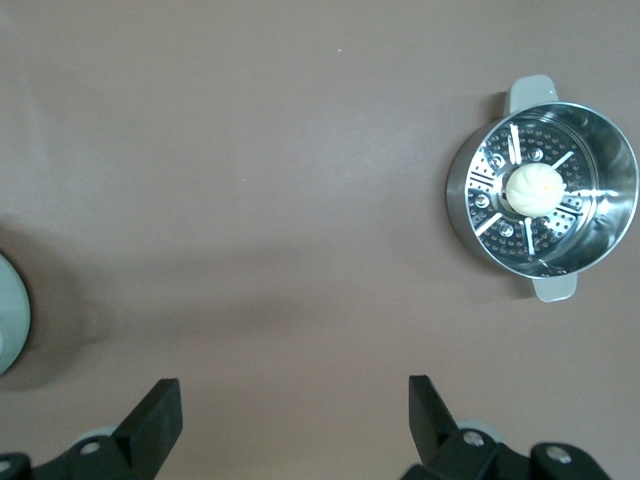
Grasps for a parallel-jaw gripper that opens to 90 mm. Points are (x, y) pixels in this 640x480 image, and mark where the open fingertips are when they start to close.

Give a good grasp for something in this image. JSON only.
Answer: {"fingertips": [[530, 220], [532, 159]]}

